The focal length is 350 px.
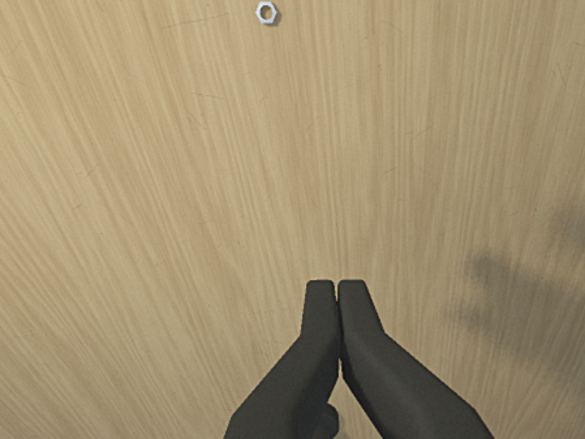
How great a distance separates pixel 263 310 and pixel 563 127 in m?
0.342

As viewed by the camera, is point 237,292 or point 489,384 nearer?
point 237,292

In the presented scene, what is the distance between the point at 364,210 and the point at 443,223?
8.1 centimetres

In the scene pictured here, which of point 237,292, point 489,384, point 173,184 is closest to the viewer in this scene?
point 173,184

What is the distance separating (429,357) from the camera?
442 millimetres

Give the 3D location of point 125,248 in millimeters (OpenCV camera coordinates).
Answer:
(-168, 29, 363)

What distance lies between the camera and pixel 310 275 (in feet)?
1.235

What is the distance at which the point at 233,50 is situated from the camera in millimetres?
265

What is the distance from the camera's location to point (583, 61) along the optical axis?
260 millimetres

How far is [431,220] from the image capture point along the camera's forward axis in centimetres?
33.7

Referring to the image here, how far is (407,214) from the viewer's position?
13.16 inches

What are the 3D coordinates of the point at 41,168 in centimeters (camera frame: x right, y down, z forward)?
(-22.2, -4.5, 32.0)

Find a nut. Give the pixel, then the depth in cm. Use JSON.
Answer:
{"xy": [259, 14], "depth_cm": 24.7}

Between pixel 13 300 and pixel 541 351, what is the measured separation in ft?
2.074

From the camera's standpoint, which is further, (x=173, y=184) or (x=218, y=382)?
(x=218, y=382)

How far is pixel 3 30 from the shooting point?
264 mm

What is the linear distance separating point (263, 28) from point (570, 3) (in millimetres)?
221

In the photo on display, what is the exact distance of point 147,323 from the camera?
0.419 meters
